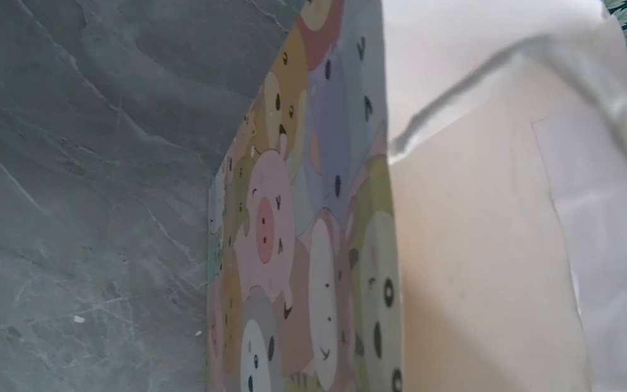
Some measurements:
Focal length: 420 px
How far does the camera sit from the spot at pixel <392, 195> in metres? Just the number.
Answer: 0.068
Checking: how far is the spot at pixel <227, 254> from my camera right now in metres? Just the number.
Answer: 0.196
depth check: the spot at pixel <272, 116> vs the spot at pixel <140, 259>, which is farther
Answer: spot at pixel <140, 259>
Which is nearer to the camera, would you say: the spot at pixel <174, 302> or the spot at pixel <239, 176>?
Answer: spot at pixel <239, 176>
